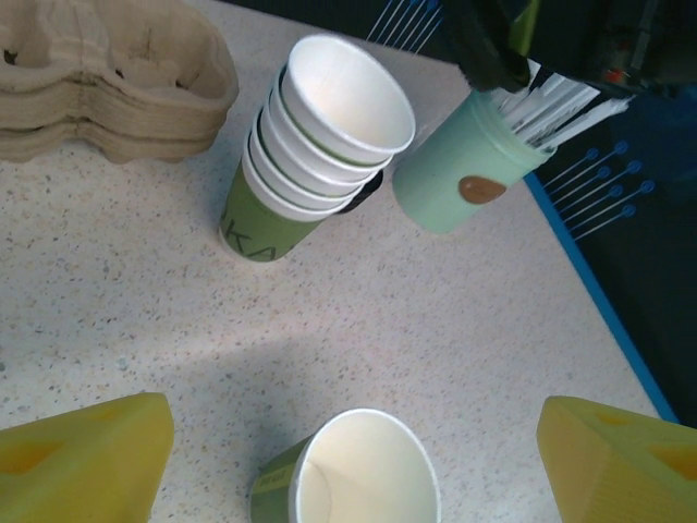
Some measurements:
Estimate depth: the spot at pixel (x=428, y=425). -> 15.2 in, roughly.
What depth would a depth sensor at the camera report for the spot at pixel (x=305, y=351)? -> Estimated at 14.1 in.
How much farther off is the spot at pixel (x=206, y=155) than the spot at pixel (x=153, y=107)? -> The spot at pixel (x=206, y=155) sits 4.8 in further back.
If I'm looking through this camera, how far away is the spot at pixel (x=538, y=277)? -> Close to 23.7 in.
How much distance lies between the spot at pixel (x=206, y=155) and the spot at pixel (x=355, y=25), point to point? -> About 14.6 in, straight-line.
